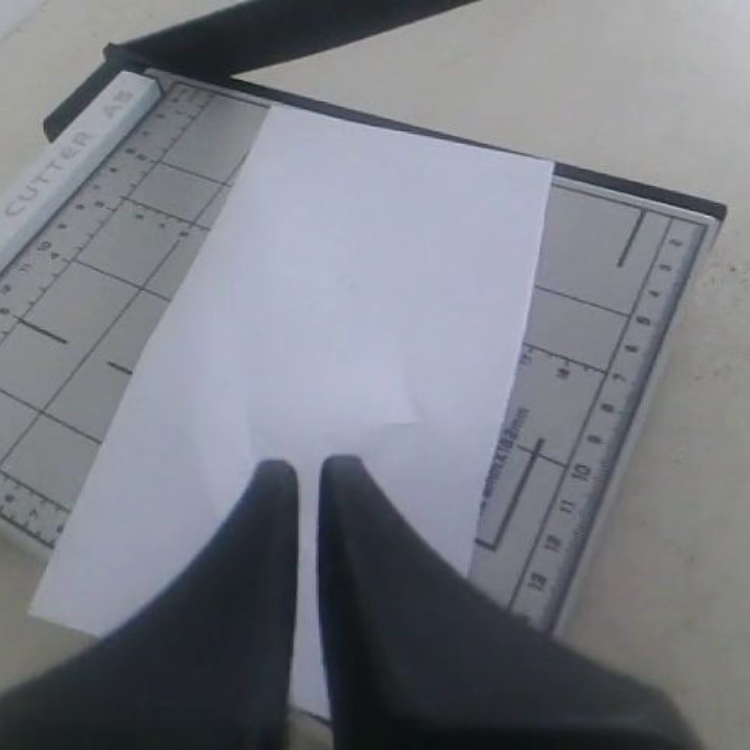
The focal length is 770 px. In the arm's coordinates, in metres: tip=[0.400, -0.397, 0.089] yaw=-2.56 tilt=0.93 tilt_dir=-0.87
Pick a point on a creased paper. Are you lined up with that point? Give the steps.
Creased paper: pixel (342, 328)
Going straight down, the gripper lands at: (375, 667)
Error right in the image ≈ -0.001 m
Error up in the image ≈ 0.081 m
Image right, in the arm's axes = (cos(yaw), sin(yaw)) = (cos(-2.56), sin(-2.56)) = (-0.836, -0.549)
Image up, in the arm's axes = (-sin(yaw), cos(yaw)) = (0.549, -0.836)
Move = error right * image right + error up * image up = -0.001 * (-0.836, -0.549) + 0.081 * (0.549, -0.836) = (0.045, -0.067) m
Target = tip + move = (0.400, -0.397) + (0.045, -0.067) = (0.445, -0.464) m
Length of the move = sqrt(0.045^2 + (-0.067)^2) = 0.081 m
Lined up (within 0.02 m)? 0.081 >= 0.02, so no
